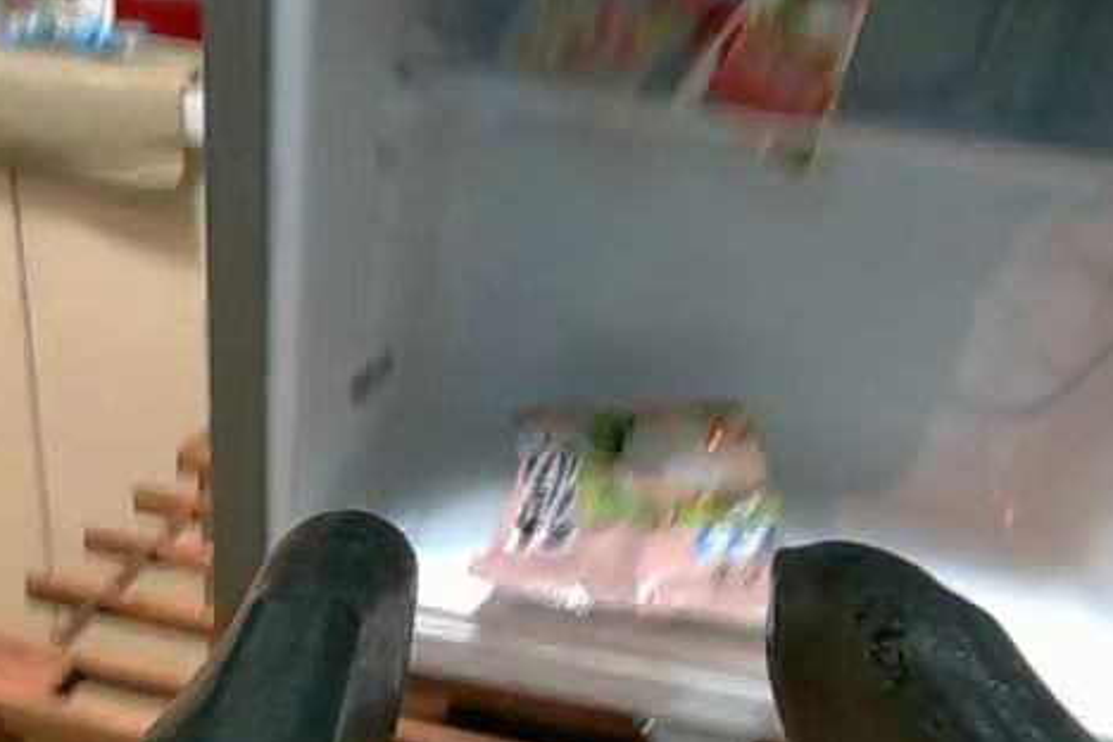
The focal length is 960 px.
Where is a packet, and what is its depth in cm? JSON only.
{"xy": [643, 512], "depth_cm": 41.3}
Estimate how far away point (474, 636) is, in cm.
37.1
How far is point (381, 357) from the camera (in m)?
0.45
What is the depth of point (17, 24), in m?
0.86
